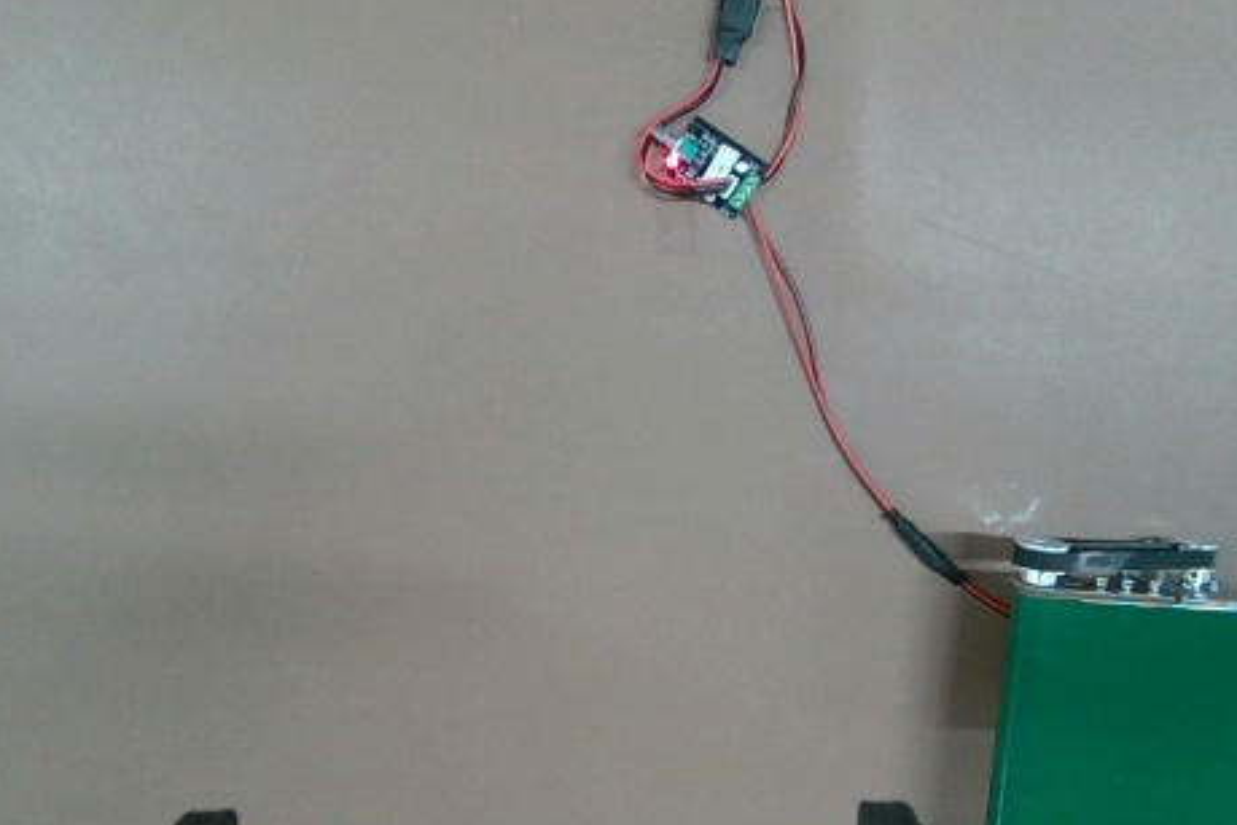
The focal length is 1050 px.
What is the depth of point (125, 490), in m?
0.586
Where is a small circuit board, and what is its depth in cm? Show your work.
Pixel: (705, 157)
Opposite edges: (675, 140), (752, 193)
Size in the image = √((752 − 675)² + (193 − 140)²) = 93 px
True size ≈ 5.0 cm
Depth = focal length × true size ÷ size in the image = 1050 × 5.0 ÷ 93 = 56.5 cm
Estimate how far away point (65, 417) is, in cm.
58.0
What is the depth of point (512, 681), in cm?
60.5
